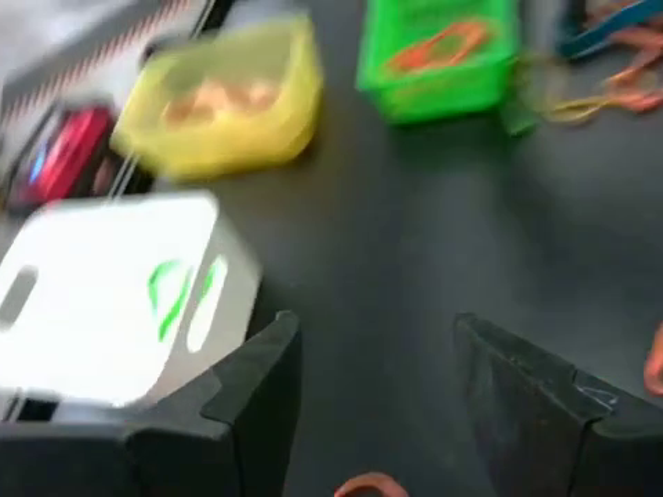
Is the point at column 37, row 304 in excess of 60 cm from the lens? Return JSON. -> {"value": false}
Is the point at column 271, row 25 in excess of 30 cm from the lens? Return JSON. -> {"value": true}
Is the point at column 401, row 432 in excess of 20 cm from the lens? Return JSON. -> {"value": true}
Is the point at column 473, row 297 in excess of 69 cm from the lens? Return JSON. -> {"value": false}
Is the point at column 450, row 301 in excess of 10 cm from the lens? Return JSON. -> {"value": true}
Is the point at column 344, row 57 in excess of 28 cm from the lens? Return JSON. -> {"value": true}
